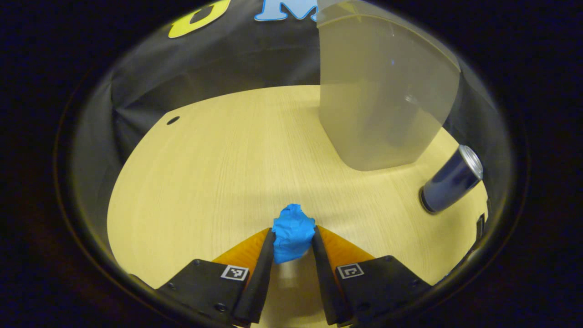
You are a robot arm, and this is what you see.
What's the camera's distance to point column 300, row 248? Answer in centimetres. 11.9 centimeters
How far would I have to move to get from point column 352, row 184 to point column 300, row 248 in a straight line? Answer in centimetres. 12.7 centimeters
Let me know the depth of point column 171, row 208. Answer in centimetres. 16.9 centimeters
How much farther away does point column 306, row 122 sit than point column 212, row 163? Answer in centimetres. 8.1 centimeters
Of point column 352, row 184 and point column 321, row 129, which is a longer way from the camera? point column 321, row 129
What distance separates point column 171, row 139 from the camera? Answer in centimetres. 30.1 centimeters
